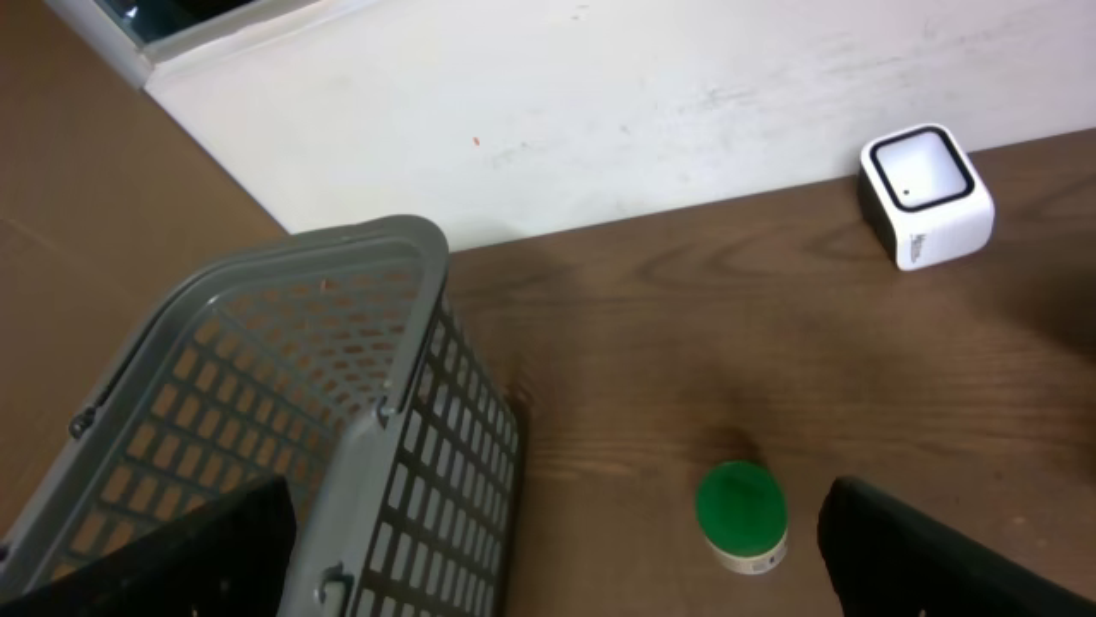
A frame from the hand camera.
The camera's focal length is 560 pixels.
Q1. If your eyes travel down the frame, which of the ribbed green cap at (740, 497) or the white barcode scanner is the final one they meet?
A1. the ribbed green cap

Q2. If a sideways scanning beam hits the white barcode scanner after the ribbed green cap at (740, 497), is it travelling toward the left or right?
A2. right

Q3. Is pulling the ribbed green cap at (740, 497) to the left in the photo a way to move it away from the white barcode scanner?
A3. yes

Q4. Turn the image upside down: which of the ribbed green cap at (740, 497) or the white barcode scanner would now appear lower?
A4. the white barcode scanner

